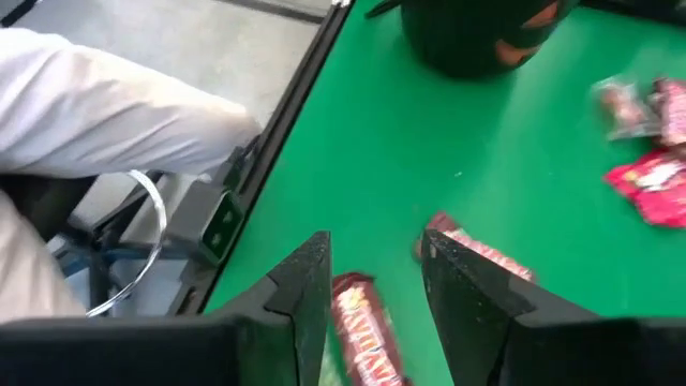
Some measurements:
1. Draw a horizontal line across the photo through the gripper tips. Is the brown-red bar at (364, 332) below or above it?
Below
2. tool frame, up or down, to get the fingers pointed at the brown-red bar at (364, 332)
Down
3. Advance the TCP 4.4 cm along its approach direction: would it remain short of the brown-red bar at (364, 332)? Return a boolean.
True
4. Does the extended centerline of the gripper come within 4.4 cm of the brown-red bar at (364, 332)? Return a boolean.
False
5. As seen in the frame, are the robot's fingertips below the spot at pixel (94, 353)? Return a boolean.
False
